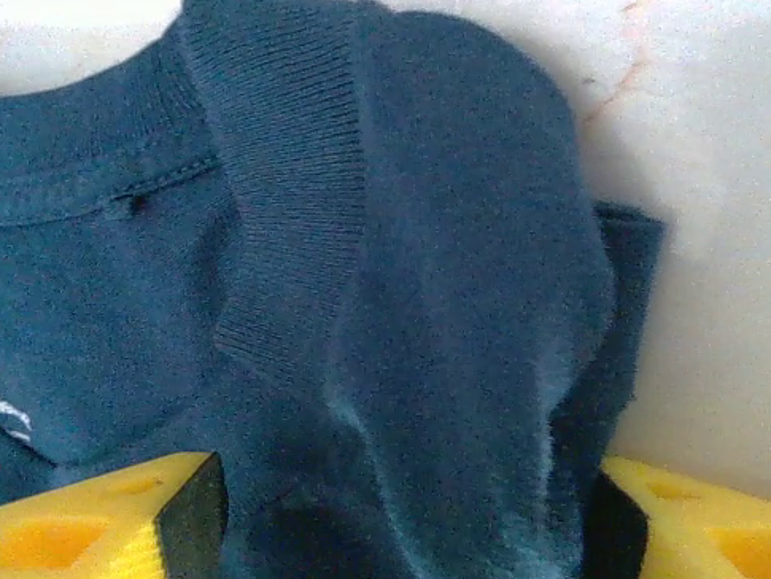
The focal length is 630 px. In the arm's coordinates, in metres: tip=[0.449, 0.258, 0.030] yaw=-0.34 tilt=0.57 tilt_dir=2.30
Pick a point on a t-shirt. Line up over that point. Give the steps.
T-shirt: pixel (428, 358)
Where the gripper would land: (401, 484)
Gap right in the picture ≈ 0.012 m
Gap up in the picture ≈ 0.028 m
Picture right, in the arm's axes = (cos(yaw), sin(yaw)) = (cos(-0.34), sin(-0.34)) = (0.943, -0.333)
Picture up, in the arm's axes = (-sin(yaw), cos(yaw)) = (0.333, 0.943)
Move = gap right × picture right + gap up × picture up = 0.012 × (0.943, -0.333) + 0.028 × (0.333, 0.943) = (0.021, 0.022) m
Goal = tip + move = (0.449, 0.258) + (0.021, 0.022) = (0.470, 0.280) m
Distance to move = √(0.021² + 0.022²) = 0.030 m
Lined up before moving (within 0.02 m)? 0.030 ≥ 0.02, so no
